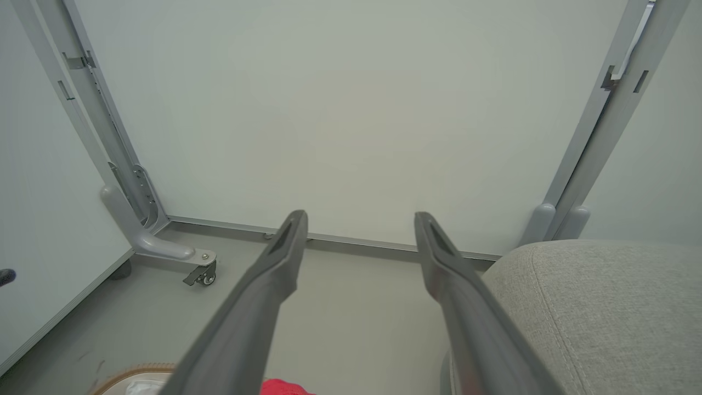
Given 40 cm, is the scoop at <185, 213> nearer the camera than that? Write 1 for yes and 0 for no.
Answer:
Scoop not found
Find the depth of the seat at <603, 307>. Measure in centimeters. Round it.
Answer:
22 cm
